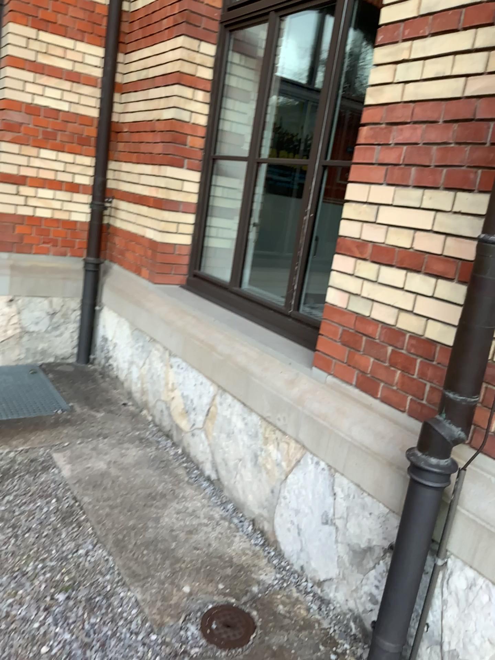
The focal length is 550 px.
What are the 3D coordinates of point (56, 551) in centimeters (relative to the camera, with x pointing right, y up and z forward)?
(-77, -93, 223)

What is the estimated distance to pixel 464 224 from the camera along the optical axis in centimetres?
176

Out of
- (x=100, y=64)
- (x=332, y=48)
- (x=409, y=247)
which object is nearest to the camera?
(x=409, y=247)

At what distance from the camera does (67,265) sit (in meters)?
4.25

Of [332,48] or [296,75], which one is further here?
[296,75]

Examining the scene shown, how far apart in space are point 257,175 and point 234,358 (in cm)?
113

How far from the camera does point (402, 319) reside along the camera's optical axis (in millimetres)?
1980

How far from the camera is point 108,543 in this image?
2.30m

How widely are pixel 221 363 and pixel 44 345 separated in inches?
79.7

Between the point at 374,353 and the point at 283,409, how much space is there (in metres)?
0.52

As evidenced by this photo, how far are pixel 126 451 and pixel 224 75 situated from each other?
2490 millimetres

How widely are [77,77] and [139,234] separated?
1215 millimetres

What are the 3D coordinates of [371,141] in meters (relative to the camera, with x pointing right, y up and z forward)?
(0.48, 0.70, 2.11)

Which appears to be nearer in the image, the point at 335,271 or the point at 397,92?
the point at 397,92

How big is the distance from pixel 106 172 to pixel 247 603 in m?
3.31

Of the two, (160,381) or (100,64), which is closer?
(160,381)

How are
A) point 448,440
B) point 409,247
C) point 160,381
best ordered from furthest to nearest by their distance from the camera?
point 160,381 > point 409,247 > point 448,440

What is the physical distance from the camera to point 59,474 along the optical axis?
279 centimetres

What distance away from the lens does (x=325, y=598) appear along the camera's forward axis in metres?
2.13

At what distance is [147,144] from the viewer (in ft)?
12.9

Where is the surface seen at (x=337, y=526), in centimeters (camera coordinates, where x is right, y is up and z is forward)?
(35, -79, 213)

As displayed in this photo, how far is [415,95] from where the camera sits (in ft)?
6.32

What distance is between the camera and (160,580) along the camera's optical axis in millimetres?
2127
